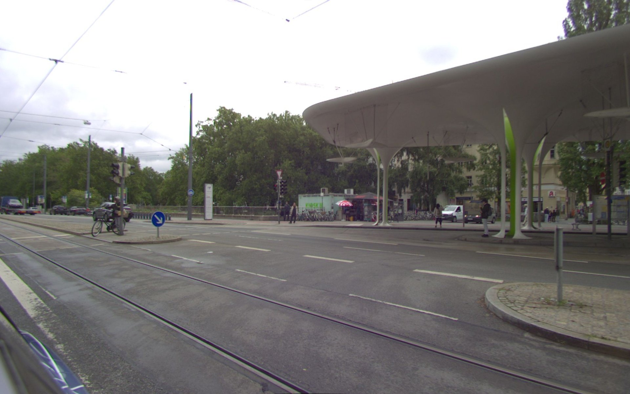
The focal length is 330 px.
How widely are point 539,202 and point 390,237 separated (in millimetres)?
13155

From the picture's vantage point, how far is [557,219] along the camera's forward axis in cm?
4131

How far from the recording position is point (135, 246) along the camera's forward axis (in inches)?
445

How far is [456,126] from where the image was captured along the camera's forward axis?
2256cm

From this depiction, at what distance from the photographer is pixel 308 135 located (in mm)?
66015

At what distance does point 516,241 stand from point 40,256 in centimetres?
1703

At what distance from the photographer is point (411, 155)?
194 ft

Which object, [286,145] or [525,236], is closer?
[525,236]

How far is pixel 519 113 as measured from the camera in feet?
47.5

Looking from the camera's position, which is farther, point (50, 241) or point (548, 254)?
point (50, 241)

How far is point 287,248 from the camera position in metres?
10.6

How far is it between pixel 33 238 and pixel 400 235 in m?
17.0

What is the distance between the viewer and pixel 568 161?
37804 millimetres

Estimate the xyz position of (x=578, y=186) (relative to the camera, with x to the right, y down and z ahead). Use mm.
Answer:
(31411, -1051, 38227)

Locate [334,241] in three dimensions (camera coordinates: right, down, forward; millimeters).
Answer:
(1012, 1879, 13824)

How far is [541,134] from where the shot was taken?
69.3 feet

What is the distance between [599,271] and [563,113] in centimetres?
1509

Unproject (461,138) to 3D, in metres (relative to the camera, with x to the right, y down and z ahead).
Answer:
(11.27, -4.18, 24.45)

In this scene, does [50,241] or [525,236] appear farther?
[525,236]

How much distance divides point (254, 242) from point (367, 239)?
18.1 feet

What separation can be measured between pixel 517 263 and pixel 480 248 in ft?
12.5

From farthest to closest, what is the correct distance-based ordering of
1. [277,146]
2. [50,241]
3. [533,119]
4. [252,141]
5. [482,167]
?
[277,146]
[252,141]
[482,167]
[533,119]
[50,241]

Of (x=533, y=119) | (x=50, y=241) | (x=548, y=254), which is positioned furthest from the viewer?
(x=533, y=119)
